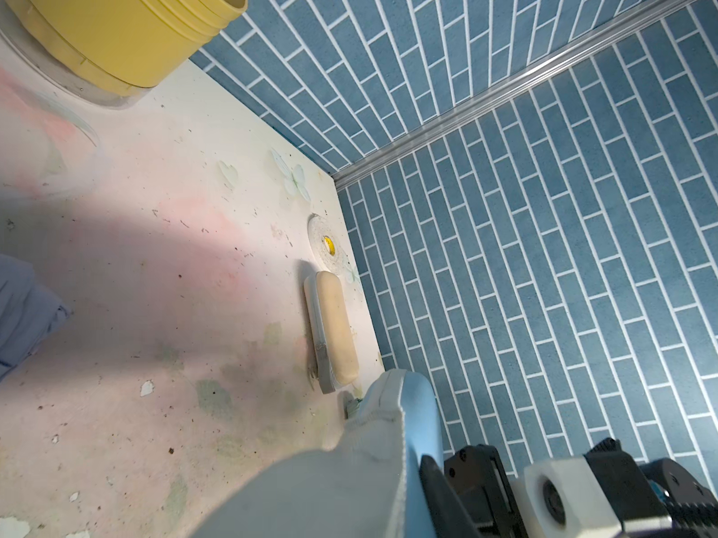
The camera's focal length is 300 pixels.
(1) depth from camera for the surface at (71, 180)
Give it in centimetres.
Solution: 25 centimetres
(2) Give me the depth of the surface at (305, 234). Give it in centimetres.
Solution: 57 centimetres
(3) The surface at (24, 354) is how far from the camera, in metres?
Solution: 0.17 metres
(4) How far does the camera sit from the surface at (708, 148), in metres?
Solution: 0.57 metres
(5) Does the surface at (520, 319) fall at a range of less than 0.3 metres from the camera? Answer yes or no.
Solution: no
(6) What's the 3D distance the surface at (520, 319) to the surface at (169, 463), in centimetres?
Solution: 68 centimetres
